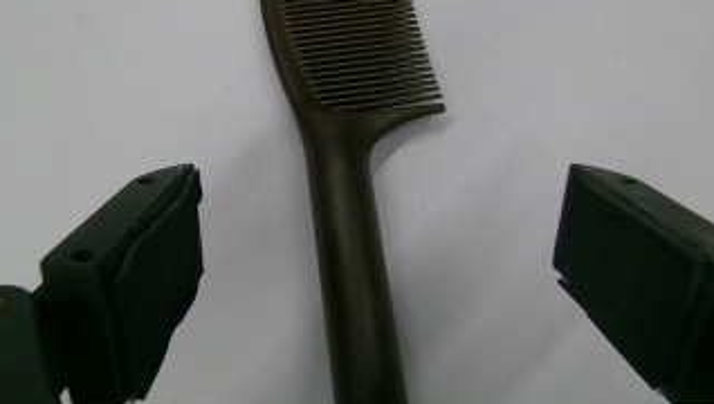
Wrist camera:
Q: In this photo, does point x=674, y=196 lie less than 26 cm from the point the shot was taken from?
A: yes
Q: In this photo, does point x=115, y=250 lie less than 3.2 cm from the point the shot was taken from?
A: no
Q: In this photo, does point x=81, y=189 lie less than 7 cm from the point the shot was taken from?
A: no
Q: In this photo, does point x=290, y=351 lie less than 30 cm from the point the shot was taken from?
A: yes
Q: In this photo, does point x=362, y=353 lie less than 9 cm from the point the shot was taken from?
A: no
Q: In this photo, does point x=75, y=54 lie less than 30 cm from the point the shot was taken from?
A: yes
